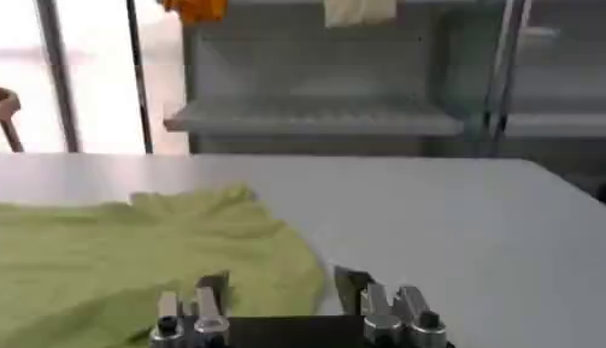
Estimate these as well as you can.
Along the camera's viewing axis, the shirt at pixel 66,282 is 33.2cm out.
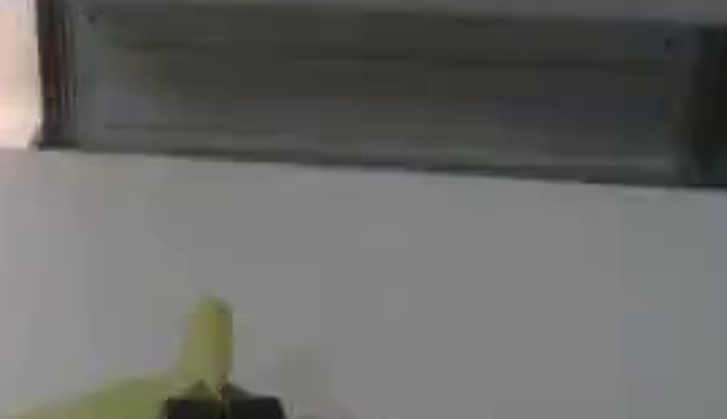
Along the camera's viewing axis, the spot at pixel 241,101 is 129.8cm out.
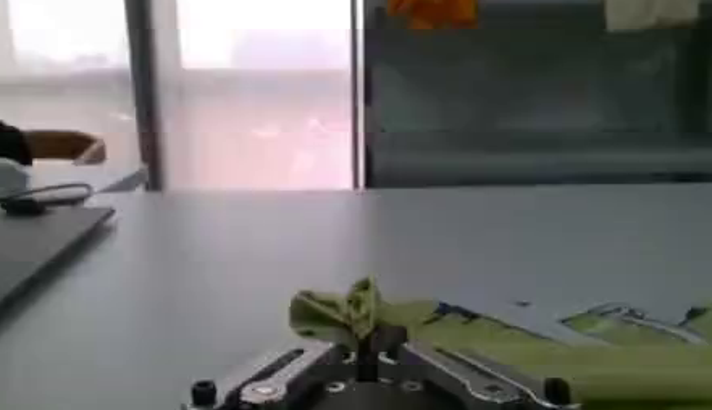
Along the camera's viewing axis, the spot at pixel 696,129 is 150.6cm out.
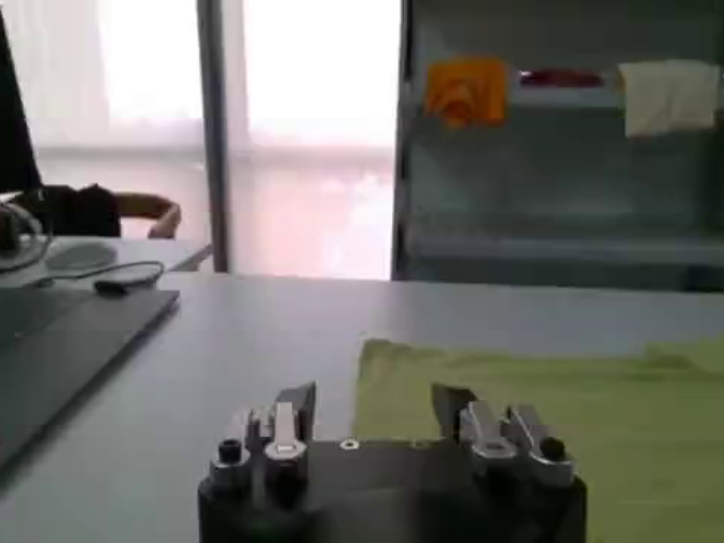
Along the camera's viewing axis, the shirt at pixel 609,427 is 36.5cm out.
